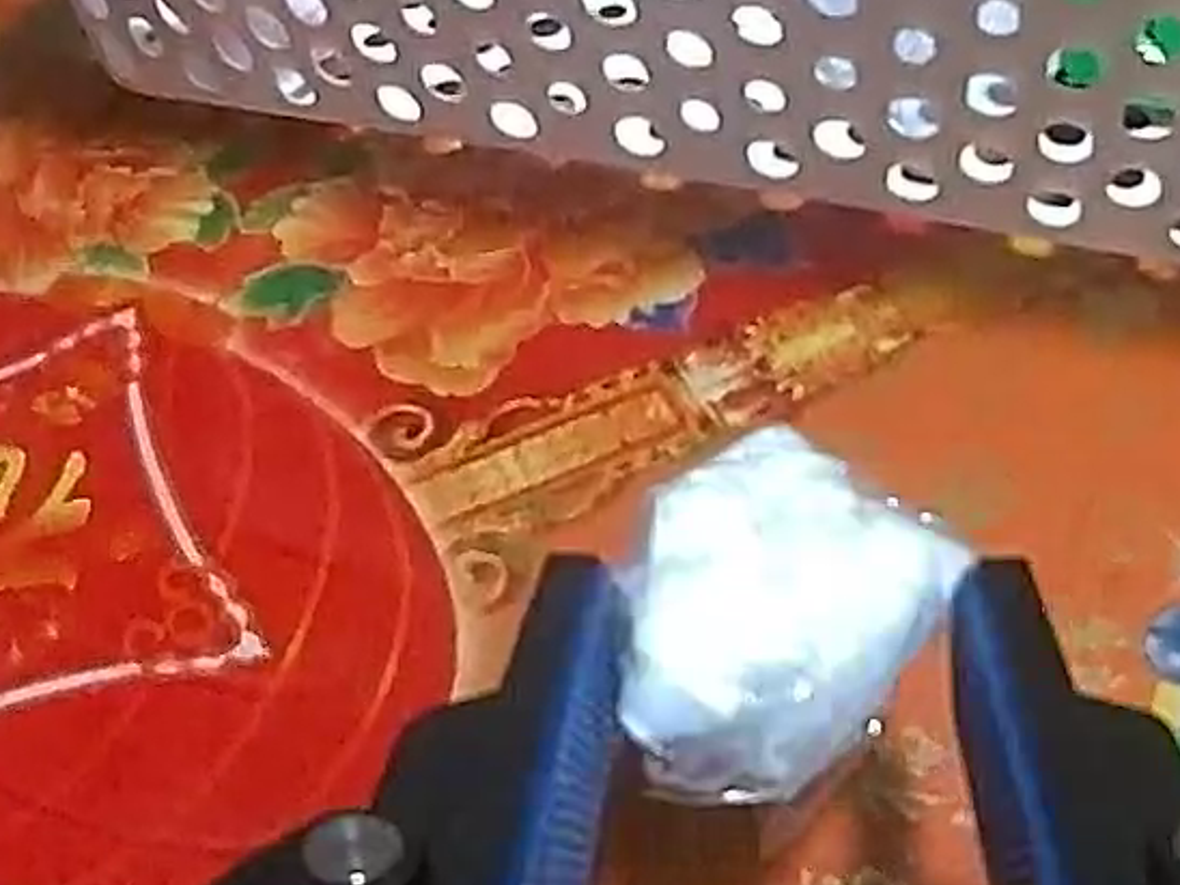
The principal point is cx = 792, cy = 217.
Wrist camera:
Relative to the camera, what is the 3D location of the white crumpled soft wad? Give three values in m along the axes x forward, y right, z down. (0.113, 0.000, 0.032)
